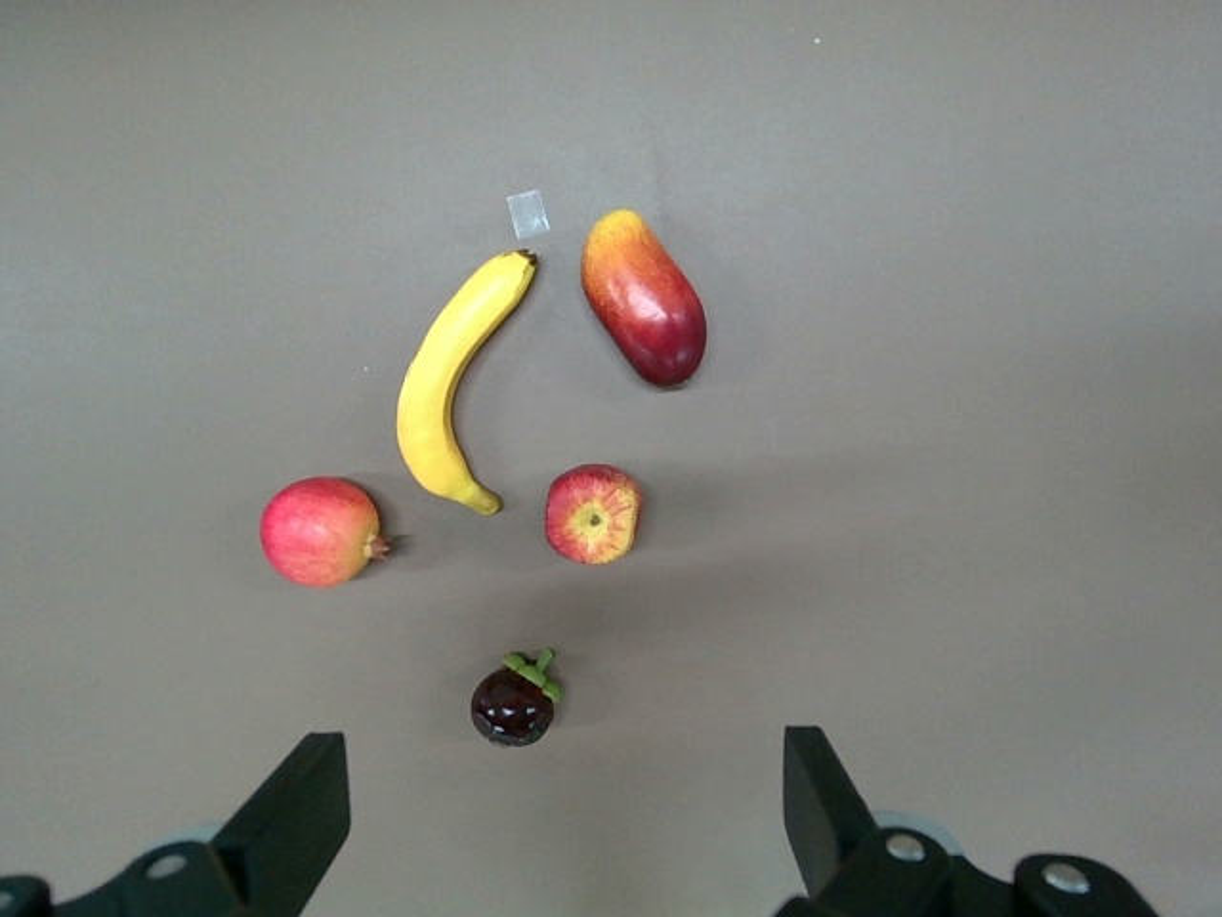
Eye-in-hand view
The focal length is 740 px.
If a box is put right beside the red fruit at (319, 526) on its right-hand side in the picture, is it horizontally closer to the apple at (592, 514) than the red fruit at (319, 526) is?
a. no
b. yes
Answer: b.
If this photo were flipped upside down, would the banana appear below the red fruit at (319, 526)?
a. yes
b. no
Answer: a.
Viewing this photo on a small screen that starts at the top and scrolls down, which of the banana or the red fruit at (319, 526) comes into view first?
a. the red fruit
b. the banana
Answer: b.
To drag the red fruit at (319, 526) away from the apple, should I pull it rightward in the picture?
a. no
b. yes
Answer: a.
